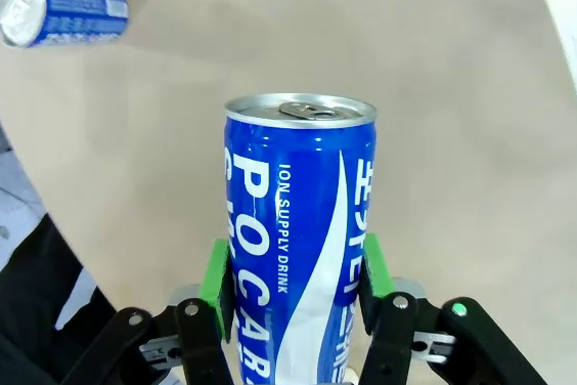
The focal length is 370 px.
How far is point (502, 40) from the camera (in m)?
0.306
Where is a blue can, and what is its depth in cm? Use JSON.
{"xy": [299, 150], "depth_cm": 10.2}
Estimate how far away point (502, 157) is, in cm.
33.8
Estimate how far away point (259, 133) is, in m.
0.104
